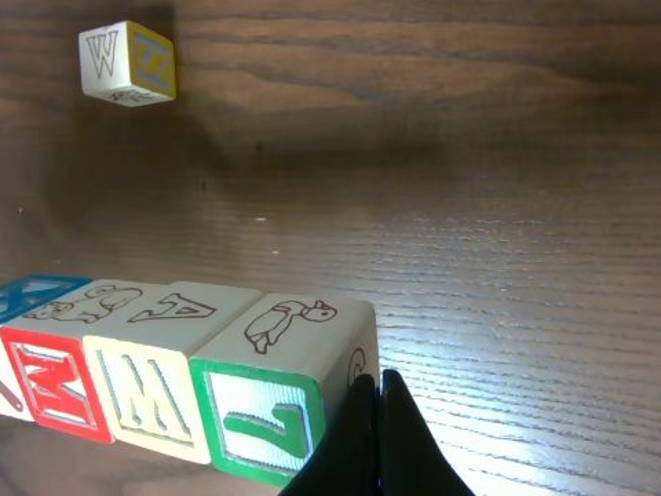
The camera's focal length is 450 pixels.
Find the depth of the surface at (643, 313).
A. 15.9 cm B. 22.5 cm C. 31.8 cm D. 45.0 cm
A
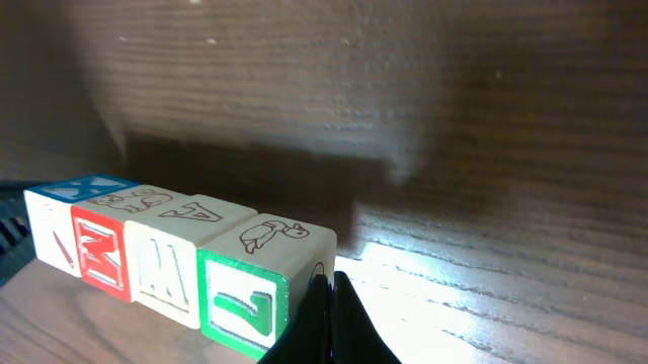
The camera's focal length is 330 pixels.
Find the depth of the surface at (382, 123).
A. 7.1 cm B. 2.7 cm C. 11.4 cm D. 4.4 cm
C
